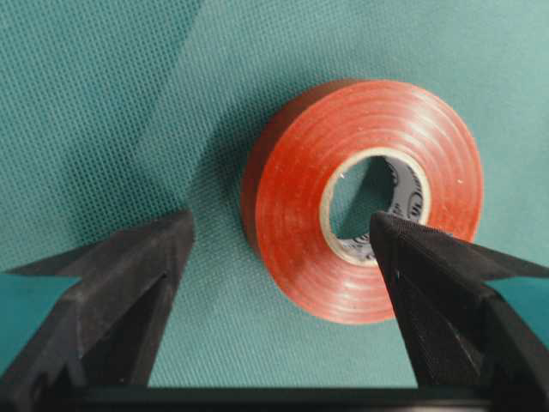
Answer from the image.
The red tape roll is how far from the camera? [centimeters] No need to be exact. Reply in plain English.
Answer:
15 centimeters from the camera.
